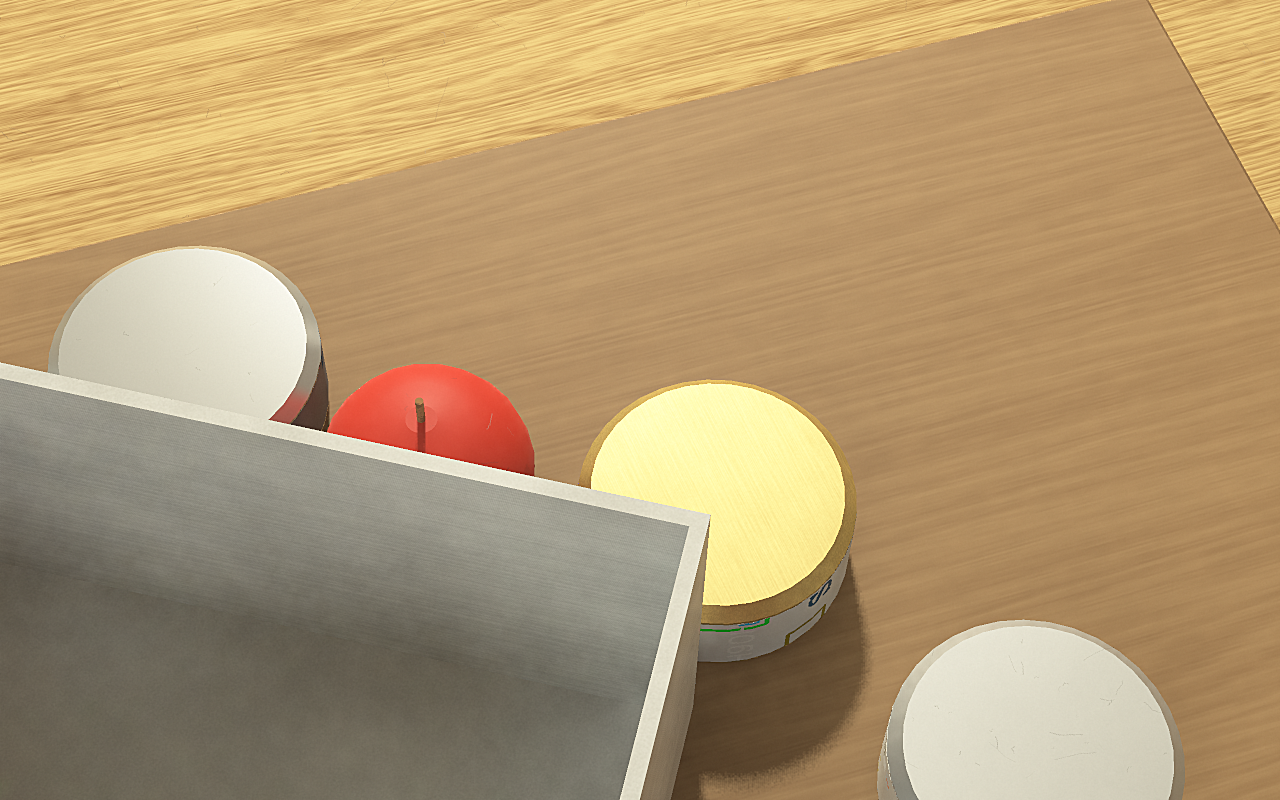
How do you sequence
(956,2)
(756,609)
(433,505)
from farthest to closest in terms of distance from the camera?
(956,2), (756,609), (433,505)

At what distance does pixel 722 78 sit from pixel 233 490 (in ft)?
3.83

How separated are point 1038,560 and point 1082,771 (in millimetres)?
93

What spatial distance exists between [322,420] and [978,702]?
8.97 inches

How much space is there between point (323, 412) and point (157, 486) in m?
0.10

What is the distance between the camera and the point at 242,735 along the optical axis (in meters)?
0.68

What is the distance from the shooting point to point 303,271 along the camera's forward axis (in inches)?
30.53

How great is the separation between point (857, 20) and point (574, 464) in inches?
43.80

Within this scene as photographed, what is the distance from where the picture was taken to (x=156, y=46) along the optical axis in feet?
5.78

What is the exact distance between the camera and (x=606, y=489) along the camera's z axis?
69.3cm

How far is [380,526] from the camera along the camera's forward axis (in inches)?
24.84

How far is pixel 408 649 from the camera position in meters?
0.70

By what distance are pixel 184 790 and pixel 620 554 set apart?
16.0cm

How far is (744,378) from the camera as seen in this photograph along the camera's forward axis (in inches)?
29.78

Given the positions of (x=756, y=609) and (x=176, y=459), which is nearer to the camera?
(x=176, y=459)

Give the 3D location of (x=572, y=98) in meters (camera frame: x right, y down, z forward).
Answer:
(-0.051, -0.229, 1.741)

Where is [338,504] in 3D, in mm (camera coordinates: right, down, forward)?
(-82, 28, 626)

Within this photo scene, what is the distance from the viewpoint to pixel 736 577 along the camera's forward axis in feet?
2.23

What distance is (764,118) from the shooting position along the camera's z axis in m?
0.81

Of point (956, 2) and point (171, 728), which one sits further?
point (956, 2)

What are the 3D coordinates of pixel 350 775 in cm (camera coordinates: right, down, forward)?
(-8.5, 11.1, 67.7)

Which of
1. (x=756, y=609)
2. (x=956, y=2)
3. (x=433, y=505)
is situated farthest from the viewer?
(x=956, y=2)
